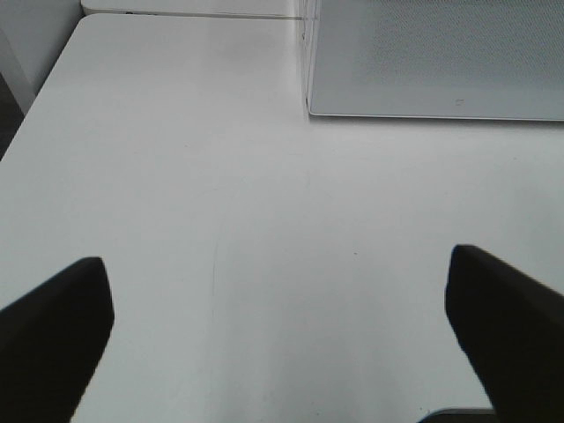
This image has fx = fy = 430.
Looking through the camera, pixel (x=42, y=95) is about 55.9 centimeters away.
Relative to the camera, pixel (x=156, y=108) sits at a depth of 54.9 centimeters.
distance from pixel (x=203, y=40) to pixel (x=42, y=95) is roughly 23.2 centimeters
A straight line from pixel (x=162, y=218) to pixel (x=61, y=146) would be 16.6 centimeters long.
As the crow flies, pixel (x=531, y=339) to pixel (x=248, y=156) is 42.7 centimeters.
